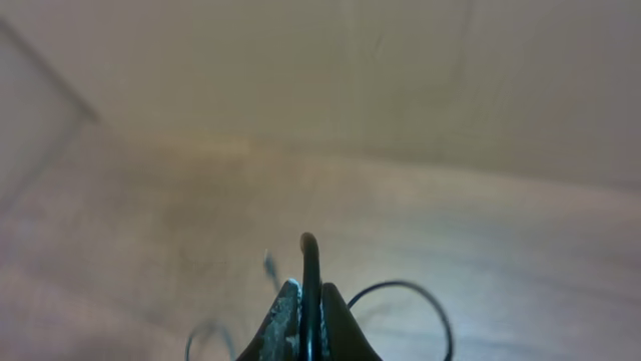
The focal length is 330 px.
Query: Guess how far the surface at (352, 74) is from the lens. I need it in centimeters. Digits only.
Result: 46.7
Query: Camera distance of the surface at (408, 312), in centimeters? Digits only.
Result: 43.0
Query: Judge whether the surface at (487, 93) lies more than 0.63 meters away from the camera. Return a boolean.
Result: False
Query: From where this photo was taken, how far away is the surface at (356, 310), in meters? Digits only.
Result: 0.445
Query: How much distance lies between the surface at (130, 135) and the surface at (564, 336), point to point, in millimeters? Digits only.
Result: 872
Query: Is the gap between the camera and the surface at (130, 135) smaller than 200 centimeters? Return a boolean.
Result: True
